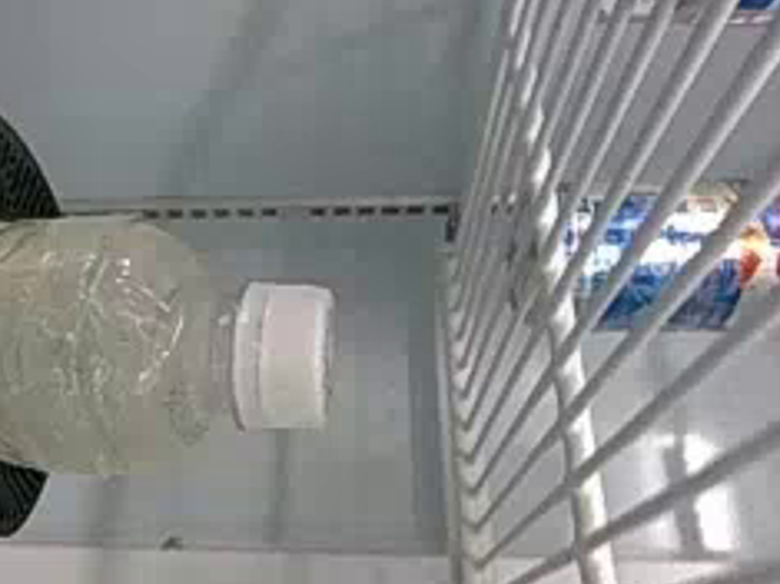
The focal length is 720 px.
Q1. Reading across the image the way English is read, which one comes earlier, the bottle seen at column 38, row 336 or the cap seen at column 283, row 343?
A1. the bottle

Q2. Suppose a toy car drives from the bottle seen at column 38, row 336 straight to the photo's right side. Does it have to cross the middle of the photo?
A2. yes

